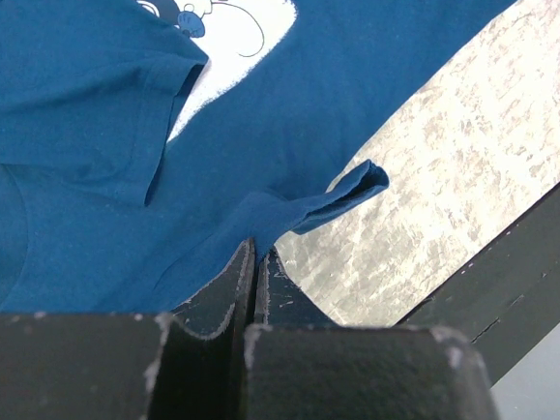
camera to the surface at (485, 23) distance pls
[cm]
About 36.5 centimeters.

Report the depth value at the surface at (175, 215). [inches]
It's about 12.5 inches away.

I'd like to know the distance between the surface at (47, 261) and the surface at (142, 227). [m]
Close to 0.078 meters.

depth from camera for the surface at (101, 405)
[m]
Its depth is about 0.029 meters.

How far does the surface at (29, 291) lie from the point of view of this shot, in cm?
It's roughly 29.6 centimeters from the lens.

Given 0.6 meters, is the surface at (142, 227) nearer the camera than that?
yep

